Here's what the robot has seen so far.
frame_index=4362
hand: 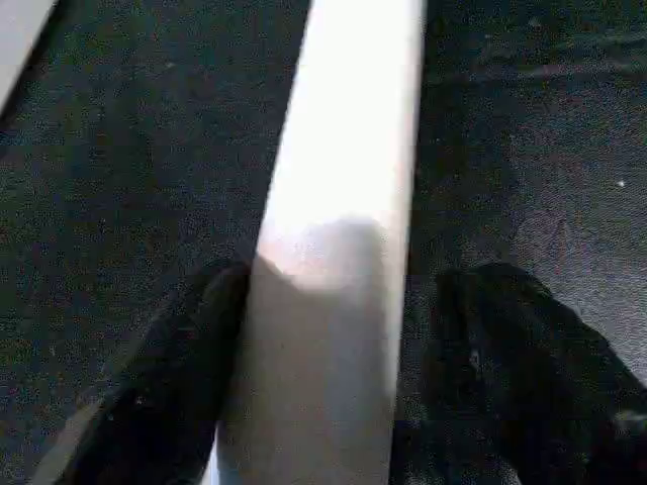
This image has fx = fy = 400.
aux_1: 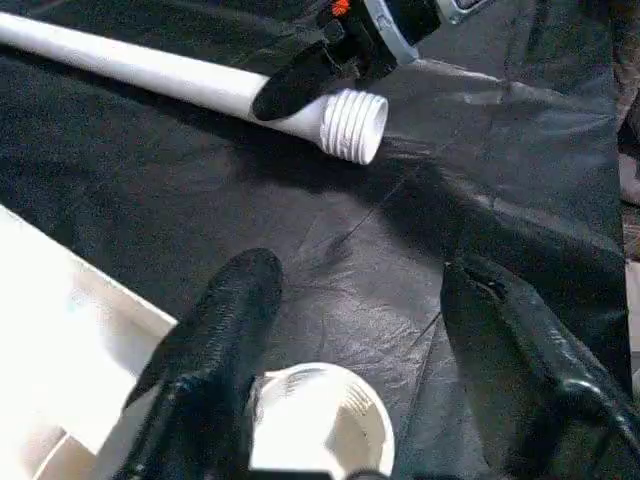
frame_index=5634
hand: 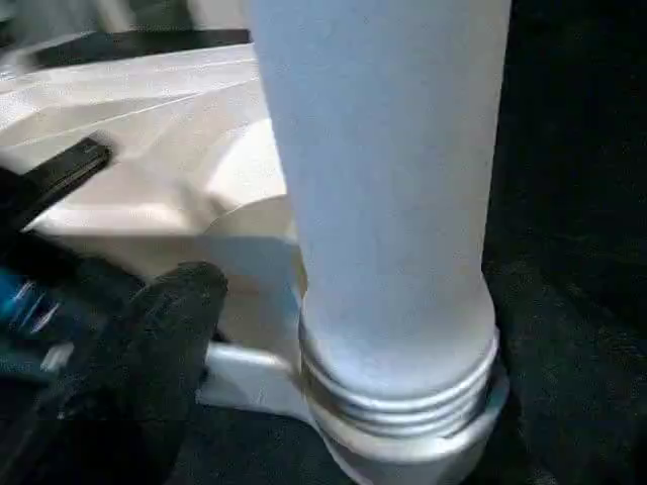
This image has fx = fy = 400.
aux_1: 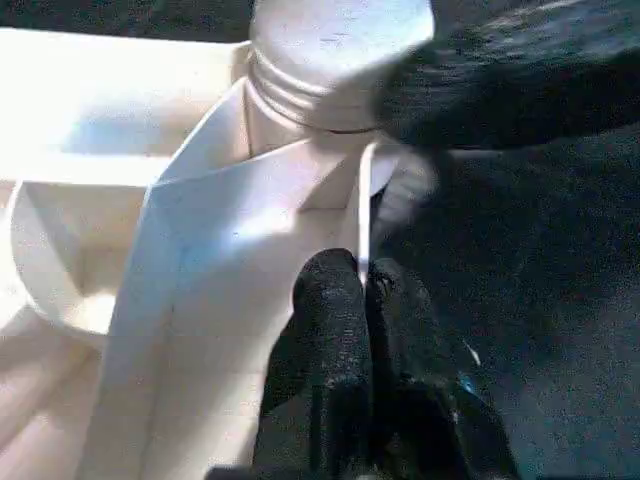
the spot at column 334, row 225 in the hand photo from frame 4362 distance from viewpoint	3.4 inches
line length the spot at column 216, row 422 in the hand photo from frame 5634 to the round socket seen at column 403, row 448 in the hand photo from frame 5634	4.2 inches
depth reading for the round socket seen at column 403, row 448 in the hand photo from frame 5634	3.0 inches
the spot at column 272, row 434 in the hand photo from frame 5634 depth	6.0 inches
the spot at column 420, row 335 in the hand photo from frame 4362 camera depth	4.4 inches
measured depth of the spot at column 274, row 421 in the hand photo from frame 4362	2.9 inches
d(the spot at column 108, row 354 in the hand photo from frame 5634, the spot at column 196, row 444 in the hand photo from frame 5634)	4.3 inches
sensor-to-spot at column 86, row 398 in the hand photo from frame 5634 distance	2.2 inches
